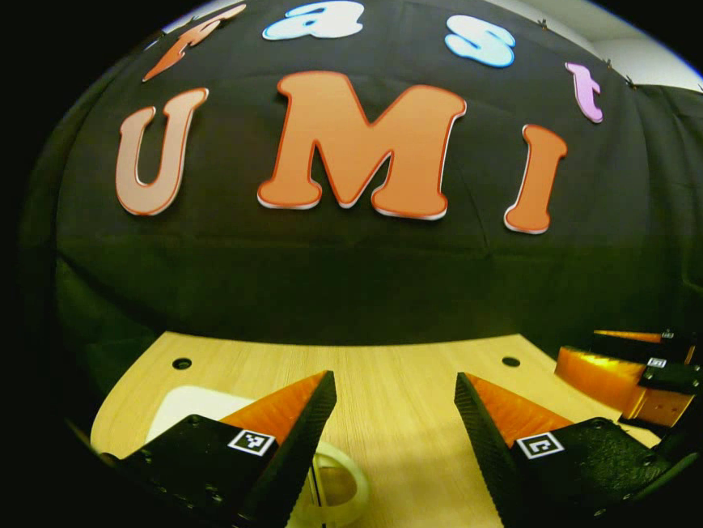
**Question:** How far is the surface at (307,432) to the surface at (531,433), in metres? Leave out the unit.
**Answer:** 0.096

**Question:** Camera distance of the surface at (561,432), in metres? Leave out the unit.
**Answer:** 0.050

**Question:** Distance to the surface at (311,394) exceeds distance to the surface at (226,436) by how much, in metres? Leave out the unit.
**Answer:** 0.050

